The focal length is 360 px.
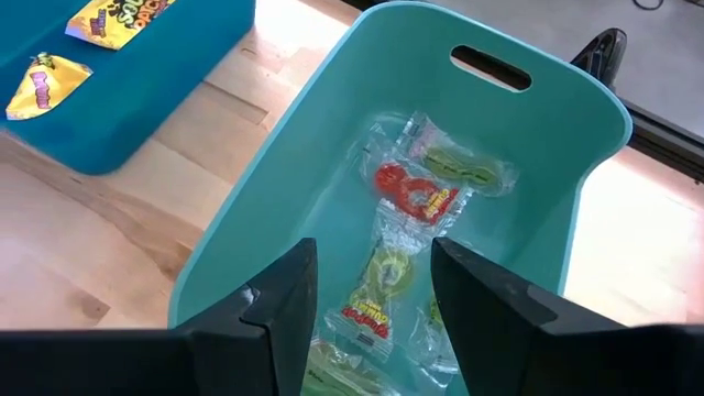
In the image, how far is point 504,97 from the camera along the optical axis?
8.15 inches

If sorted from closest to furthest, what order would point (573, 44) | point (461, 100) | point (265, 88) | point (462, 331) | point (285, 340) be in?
point (285, 340) < point (462, 331) < point (461, 100) < point (265, 88) < point (573, 44)

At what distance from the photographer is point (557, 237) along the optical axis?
0.182 m

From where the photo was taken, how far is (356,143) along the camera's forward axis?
0.231m

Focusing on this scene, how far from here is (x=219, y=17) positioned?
222mm

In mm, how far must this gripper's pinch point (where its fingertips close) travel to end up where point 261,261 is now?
83

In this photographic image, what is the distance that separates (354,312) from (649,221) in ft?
0.713

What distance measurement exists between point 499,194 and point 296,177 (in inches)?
5.15

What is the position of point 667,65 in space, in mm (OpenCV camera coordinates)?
(1472, -608, 1648)

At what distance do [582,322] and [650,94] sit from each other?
2.031 metres

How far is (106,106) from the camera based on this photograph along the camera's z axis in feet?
0.569

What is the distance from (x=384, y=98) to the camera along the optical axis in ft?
0.764

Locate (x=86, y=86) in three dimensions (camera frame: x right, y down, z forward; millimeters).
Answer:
(-117, -49, 156)

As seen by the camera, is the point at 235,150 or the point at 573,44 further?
the point at 573,44

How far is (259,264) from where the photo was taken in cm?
17.2

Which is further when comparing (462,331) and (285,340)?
(462,331)

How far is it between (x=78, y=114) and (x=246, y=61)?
12.3 cm

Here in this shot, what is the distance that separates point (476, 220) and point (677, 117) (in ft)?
6.196

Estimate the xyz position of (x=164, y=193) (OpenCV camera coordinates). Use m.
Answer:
(-0.109, -0.002, 0.209)

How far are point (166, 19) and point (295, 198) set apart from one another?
112 mm

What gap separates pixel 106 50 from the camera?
0.793 ft

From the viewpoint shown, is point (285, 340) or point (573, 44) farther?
point (573, 44)

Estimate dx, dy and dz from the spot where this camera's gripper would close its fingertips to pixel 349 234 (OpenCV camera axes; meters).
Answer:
(-0.011, 0.004, 0.099)

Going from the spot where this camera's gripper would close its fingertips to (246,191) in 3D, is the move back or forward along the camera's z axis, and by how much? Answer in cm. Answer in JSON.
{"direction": "forward", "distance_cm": 2.6}

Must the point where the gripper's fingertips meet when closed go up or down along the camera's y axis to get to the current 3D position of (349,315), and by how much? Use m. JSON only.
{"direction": "down", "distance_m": 0.043}

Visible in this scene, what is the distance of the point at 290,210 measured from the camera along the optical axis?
0.187 m

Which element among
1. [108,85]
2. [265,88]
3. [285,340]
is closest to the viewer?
[285,340]
